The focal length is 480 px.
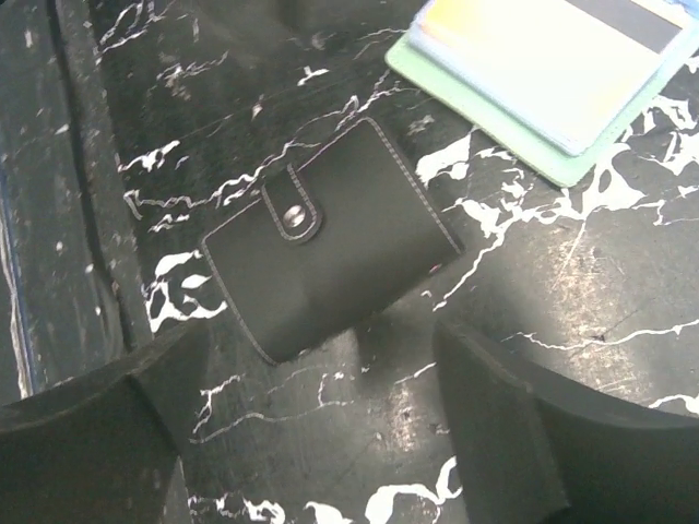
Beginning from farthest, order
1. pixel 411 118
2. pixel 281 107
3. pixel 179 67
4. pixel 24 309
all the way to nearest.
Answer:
pixel 24 309, pixel 179 67, pixel 281 107, pixel 411 118

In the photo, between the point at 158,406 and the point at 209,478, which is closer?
the point at 158,406

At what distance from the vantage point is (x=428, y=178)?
0.731 feet

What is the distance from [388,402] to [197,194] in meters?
0.151

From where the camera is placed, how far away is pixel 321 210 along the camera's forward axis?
0.205 metres

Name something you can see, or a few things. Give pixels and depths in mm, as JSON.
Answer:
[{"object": "black snap wallet", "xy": [332, 257], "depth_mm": 204}]

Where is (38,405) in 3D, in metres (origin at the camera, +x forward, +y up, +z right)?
(0.079, -0.025, -0.054)

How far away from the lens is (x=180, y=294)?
260mm

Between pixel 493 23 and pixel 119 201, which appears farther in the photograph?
pixel 119 201

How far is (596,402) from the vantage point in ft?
0.255

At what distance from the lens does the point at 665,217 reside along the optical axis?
19.3cm

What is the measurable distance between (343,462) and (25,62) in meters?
0.331

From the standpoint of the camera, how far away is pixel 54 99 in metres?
0.303

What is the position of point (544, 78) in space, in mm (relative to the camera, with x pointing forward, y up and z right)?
(195, 74, 79)

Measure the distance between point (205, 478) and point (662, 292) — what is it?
9.17 inches

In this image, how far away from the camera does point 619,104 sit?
18.7 cm

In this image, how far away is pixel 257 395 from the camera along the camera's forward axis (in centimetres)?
24.2

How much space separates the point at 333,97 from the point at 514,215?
0.348 feet
